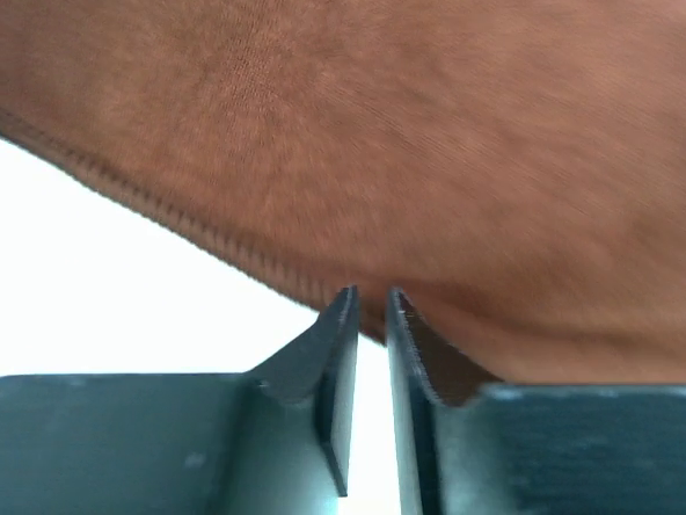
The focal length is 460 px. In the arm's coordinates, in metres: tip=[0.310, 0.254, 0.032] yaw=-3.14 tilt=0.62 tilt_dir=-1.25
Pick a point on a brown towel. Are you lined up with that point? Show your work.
Brown towel: pixel (496, 137)
Where the gripper would land if lowered vertically: (387, 270)
Offset right in the image ~ 0.036 m
Offset up in the image ~ 0.051 m
Image right, in the arm's axes = (cos(yaw), sin(yaw)) = (cos(-3.14), sin(-3.14)) = (-1.000, -0.002)
Image up, in the arm's axes = (-sin(yaw), cos(yaw)) = (0.002, -1.000)
Move = offset right * image right + offset up * image up = 0.036 * (-1.000, -0.002) + 0.051 * (0.002, -1.000) = (-0.036, -0.051) m
Target = tip + move = (0.310, 0.254) + (-0.036, -0.051) = (0.274, 0.203) m
Length of the move = sqrt((-0.036)**2 + (-0.051)**2) = 0.062 m
Lined up (within 0.02 m)? 0.062 >= 0.02, so no
